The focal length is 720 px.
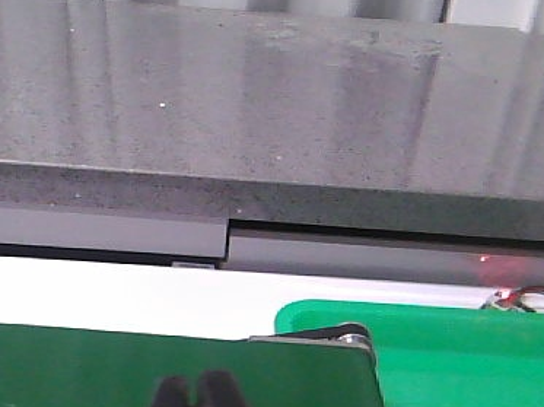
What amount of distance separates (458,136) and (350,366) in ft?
1.238

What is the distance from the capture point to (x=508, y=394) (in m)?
0.545

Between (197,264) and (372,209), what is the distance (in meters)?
0.165

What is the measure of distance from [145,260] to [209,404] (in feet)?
1.865

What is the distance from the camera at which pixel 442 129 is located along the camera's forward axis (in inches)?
29.98

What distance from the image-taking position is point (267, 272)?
66.6 cm

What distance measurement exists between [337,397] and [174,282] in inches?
9.73

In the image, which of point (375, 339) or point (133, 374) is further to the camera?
point (375, 339)

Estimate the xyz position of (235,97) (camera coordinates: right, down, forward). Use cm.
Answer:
(-4.0, -11.6, 79.0)

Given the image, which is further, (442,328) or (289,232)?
(289,232)

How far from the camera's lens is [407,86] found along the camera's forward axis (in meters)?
0.885

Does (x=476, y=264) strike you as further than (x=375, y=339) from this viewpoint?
Yes

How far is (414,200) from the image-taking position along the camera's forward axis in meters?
0.624

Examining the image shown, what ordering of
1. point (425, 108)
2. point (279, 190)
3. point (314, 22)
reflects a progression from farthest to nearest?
point (314, 22) → point (425, 108) → point (279, 190)

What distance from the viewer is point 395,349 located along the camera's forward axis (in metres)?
0.568

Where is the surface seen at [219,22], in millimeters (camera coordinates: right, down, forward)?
(-78, -267, 1073)

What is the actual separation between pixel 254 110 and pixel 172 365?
1.282 feet

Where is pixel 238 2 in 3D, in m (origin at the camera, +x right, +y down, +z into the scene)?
(-0.054, -0.316, 1.148)

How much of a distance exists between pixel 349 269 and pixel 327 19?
600 mm

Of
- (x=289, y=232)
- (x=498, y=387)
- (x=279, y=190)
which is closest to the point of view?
(x=498, y=387)

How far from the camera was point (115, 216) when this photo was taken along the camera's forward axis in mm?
626

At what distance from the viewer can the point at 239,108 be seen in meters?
0.758

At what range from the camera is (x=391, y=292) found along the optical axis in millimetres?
652
